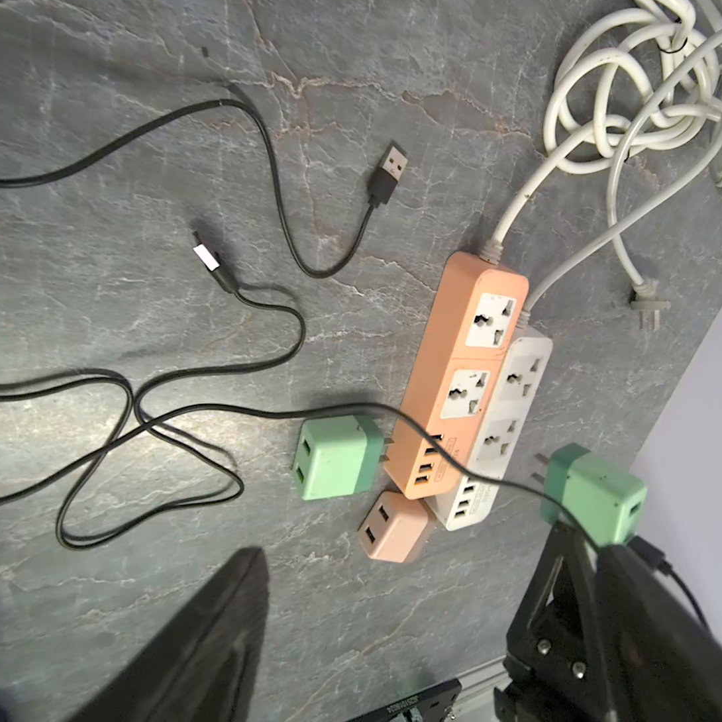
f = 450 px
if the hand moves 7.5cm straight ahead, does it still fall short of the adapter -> yes
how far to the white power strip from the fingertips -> 24.8cm
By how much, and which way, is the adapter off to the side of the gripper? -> right 9.2cm
